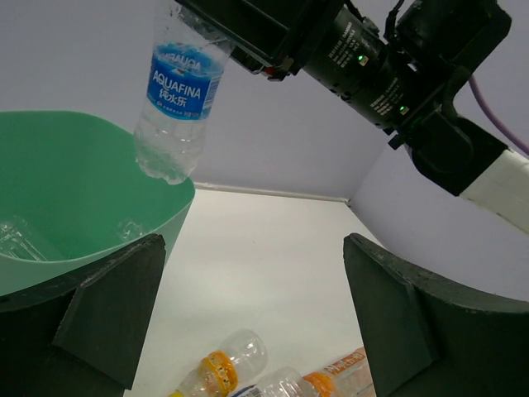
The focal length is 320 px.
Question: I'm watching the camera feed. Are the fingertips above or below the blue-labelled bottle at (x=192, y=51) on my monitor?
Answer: below

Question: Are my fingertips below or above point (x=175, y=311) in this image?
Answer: above

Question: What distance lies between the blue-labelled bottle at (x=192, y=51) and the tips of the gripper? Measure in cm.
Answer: around 16.1 cm

